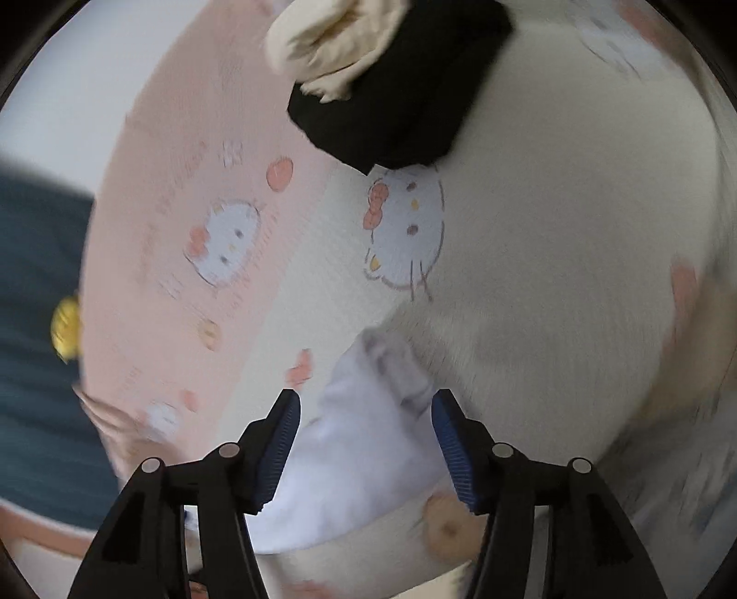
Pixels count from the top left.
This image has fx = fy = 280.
The surface at <490, 218> nearer to the lens than the surface at <135, 233>? Write 1 for yes and 0 for no. -> 1
distance camera the surface at <534, 428>
A rough figure will do. Reply in plain English. -> In camera coordinates, the surface at <534, 428> has a depth of 12 centimetres.
What distance separates the surface at <196, 185> from the surface at <490, 218>? A rough figure will do. Reply in plain English. -> distance from the surface at <196, 185> to the surface at <490, 218> is roughly 55 centimetres
